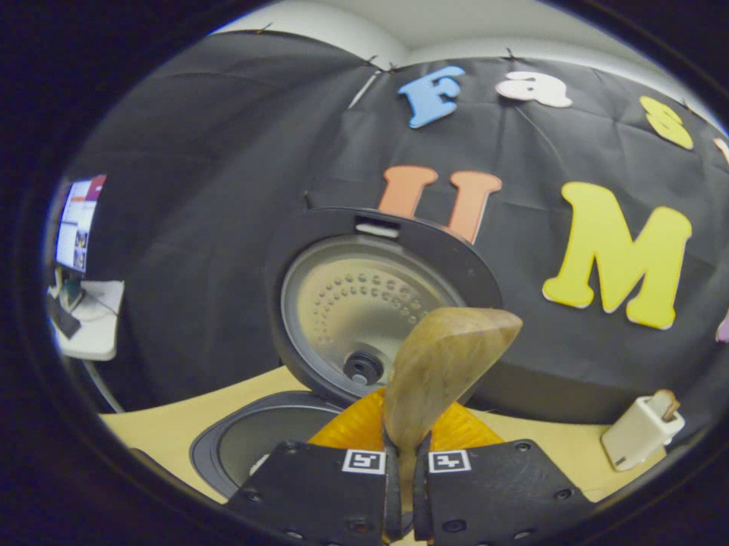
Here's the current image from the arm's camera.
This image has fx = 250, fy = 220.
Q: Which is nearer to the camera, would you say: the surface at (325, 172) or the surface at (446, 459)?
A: the surface at (446, 459)
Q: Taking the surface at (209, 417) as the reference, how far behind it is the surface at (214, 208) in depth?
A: 14.7 inches
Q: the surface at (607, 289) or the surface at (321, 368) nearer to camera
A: the surface at (321, 368)
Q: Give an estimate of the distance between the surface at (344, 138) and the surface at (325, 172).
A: 5.6 inches
